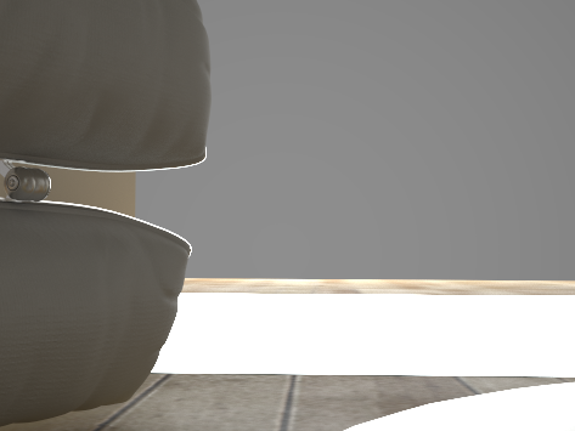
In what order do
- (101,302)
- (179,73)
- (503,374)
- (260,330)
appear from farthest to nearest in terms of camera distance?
(260,330) > (503,374) > (179,73) > (101,302)

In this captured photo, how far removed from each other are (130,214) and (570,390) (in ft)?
18.9

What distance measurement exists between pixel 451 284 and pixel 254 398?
4148mm

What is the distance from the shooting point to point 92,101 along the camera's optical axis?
0.60m

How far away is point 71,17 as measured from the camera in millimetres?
562

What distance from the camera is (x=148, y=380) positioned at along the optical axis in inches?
39.0

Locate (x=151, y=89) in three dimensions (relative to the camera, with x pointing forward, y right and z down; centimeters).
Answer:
(63, -8, -7)

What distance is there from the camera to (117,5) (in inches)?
23.6

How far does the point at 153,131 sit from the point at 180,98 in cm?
3

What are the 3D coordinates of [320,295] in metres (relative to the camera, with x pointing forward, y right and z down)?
(3.33, 0.10, 0.25)

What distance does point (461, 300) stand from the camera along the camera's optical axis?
9.83ft

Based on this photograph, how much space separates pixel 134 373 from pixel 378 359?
1.81 ft

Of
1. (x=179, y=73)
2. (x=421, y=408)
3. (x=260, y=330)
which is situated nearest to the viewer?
(x=421, y=408)

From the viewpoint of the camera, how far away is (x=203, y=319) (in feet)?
6.46

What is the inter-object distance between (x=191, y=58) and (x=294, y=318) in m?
1.38

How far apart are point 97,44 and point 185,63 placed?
0.10 m

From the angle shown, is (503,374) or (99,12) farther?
(503,374)

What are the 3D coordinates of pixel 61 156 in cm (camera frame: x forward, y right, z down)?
(65, -14, -4)

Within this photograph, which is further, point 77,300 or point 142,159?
point 142,159

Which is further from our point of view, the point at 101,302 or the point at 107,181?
the point at 107,181

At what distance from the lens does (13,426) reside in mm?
715

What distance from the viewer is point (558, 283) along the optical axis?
5340 millimetres

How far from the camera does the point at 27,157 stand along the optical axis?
0.64 metres
